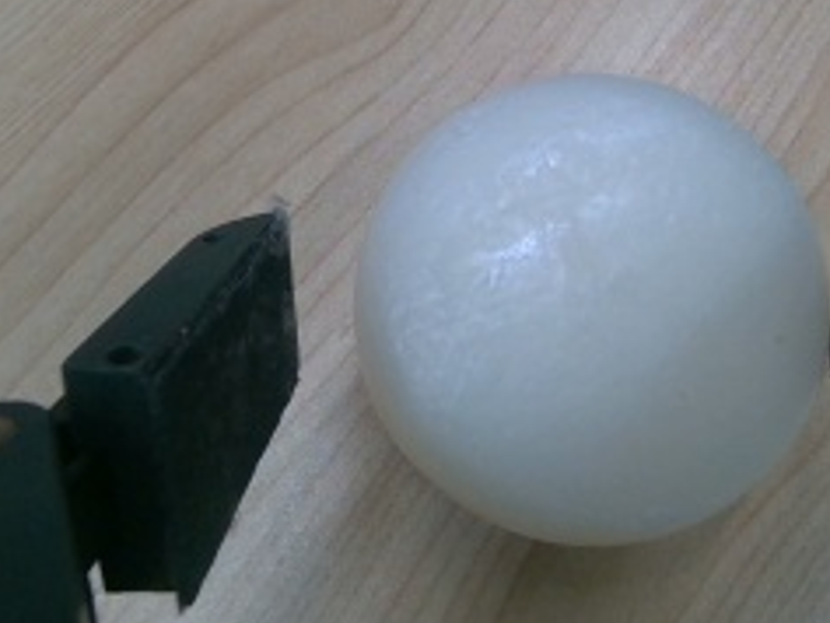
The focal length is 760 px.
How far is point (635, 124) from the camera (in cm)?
10.3
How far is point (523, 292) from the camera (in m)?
0.10
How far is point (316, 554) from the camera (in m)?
0.12
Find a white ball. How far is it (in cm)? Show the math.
Position in the image: (593, 292)
Endpoints: (358, 311), (828, 311)
Apparent span = 828 - 358 = 470 px
Physical span ~ 6.1 cm
Distance from the camera = focal length * physical span / apparent span = 760 * 6.1 / 470 = 9.9 cm
